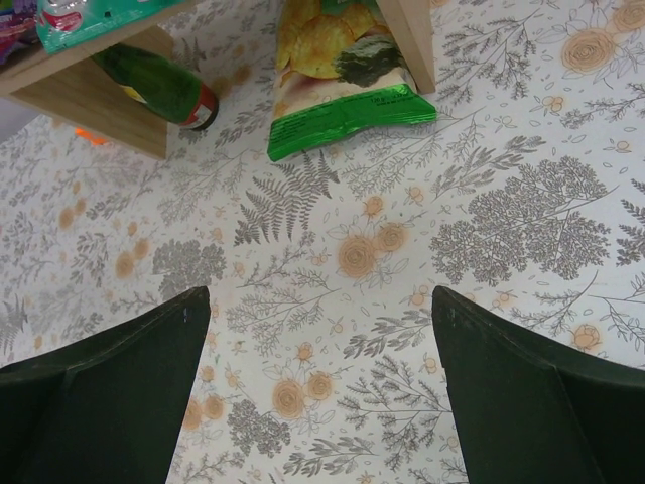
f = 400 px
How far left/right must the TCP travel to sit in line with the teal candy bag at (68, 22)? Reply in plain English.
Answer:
Centering the tool tip on the teal candy bag at (68, 22) calls for a sideways translation of 19.2 cm to the left.
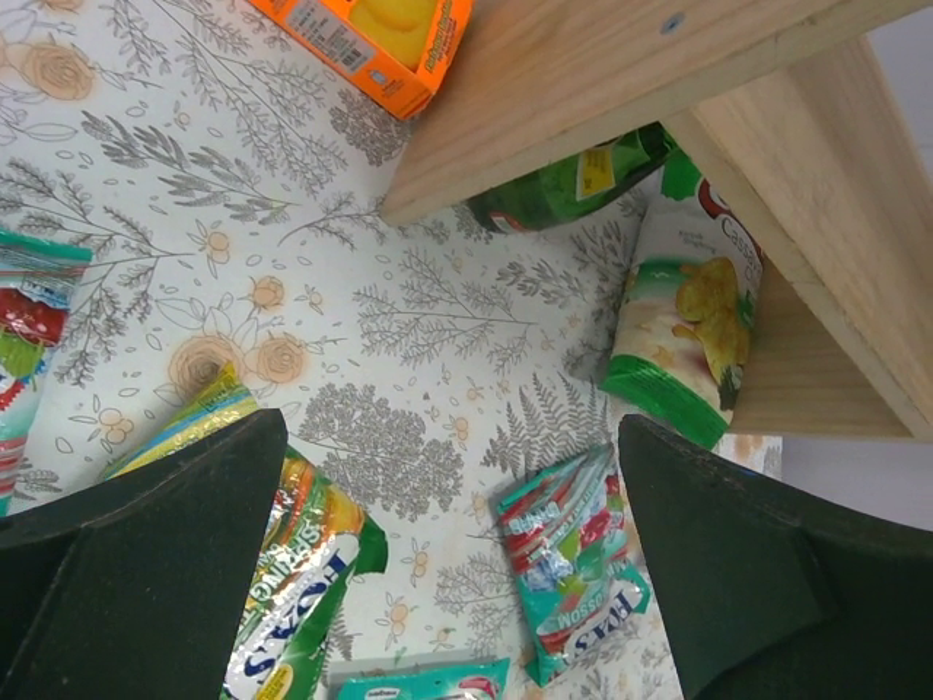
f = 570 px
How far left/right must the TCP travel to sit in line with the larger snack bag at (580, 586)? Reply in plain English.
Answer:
Centering the tool tip on the larger snack bag at (580, 586) calls for a sideways translation of 9.6 cm to the right.
